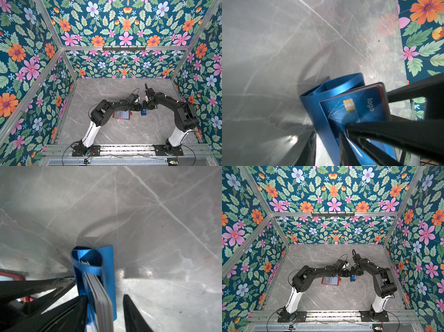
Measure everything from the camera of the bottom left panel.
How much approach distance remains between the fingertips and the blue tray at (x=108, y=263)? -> Around 0.026m
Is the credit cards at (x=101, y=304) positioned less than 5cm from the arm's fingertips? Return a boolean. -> True
